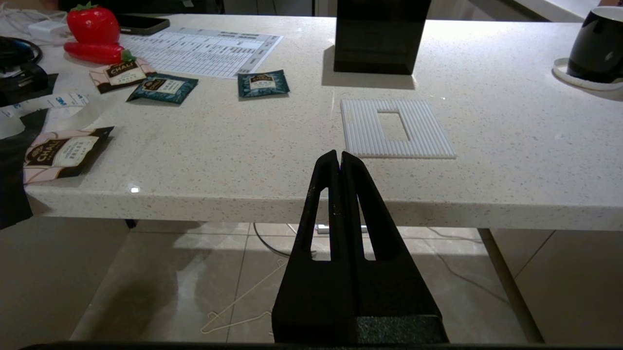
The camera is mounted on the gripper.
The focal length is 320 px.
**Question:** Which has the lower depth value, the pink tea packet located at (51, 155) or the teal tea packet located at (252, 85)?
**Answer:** pink tea packet

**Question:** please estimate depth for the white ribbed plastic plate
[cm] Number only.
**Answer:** 39.7

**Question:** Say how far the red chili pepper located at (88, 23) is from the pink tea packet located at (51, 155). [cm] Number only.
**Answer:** 33.6

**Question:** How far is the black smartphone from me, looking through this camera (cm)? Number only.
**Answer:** 68.1

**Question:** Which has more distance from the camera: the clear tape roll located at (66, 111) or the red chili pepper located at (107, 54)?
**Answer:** red chili pepper

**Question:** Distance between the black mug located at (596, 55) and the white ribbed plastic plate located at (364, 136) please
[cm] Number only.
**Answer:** 40.7

